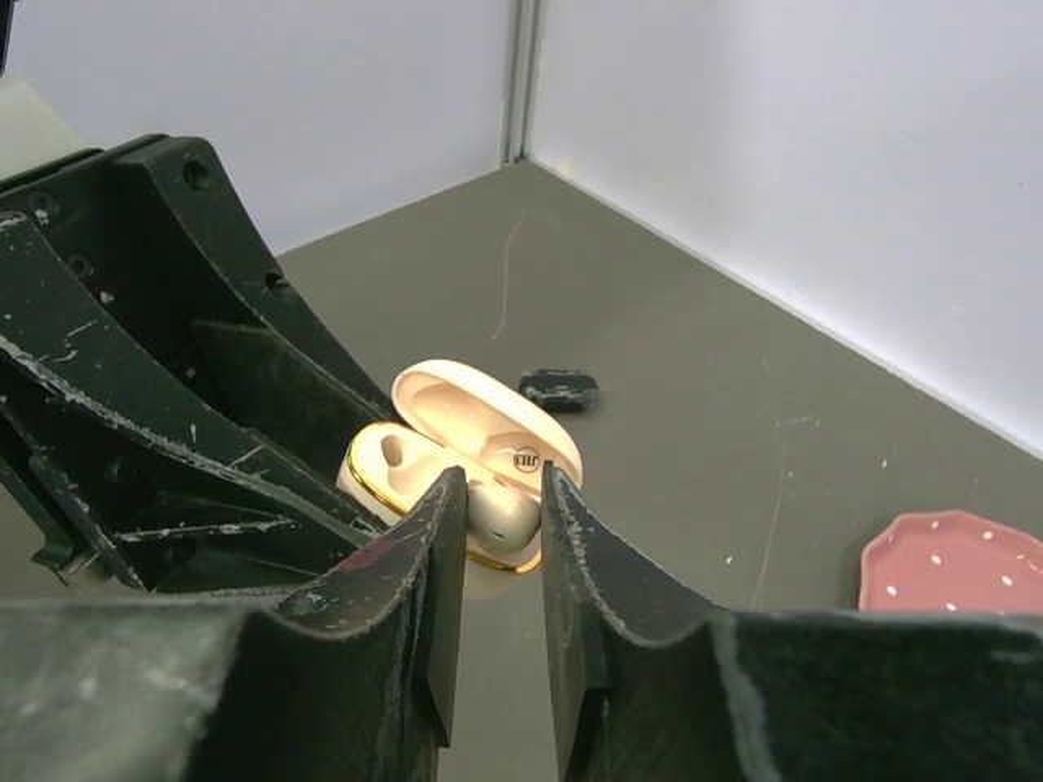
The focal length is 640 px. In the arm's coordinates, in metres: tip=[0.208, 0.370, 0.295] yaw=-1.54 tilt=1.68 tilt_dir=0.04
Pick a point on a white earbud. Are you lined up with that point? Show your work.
White earbud: pixel (501, 512)
Where the gripper would land if lowered straight down: (504, 490)
Offset right in the picture ≈ 0.000 m
Offset up in the picture ≈ -0.006 m
Picture right, in the arm's axes = (cos(yaw), sin(yaw)) = (cos(-1.54), sin(-1.54)) = (0.031, -1.000)
Picture up, in the arm's axes = (-sin(yaw), cos(yaw)) = (1.000, 0.031)
Move = offset right × picture right + offset up × picture up = 0.000 × (0.031, -1.000) + (-0.006) × (1.000, 0.031) = (-0.006, 0.000) m
Goal = tip + move = (0.208, 0.370) + (-0.006, 0.000) = (0.202, 0.370) m
Length of the move = √((-0.006)² + 0.000²) = 0.006 m
Lined up (within 0.02 m)? 0.006 < 0.02, so yes
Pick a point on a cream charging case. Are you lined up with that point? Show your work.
Cream charging case: pixel (468, 422)
Where the gripper would land if lowered straight down: (504, 490)
Offset right in the picture ≈ -0.010 m
Offset up in the picture ≈ 0.015 m
Picture right, in the arm's axes = (cos(yaw), sin(yaw)) = (cos(-1.54), sin(-1.54)) = (0.031, -1.000)
Picture up, in the arm's axes = (-sin(yaw), cos(yaw)) = (1.000, 0.031)
Move = offset right × picture right + offset up × picture up = -0.010 × (0.031, -1.000) + 0.015 × (1.000, 0.031) = (0.015, 0.010) m
Goal = tip + move = (0.208, 0.370) + (0.015, 0.010) = (0.223, 0.380) m
Length of the move = √(0.015² + 0.010²) = 0.018 m
Lined up (within 0.02 m)? 0.018 < 0.02, so yes
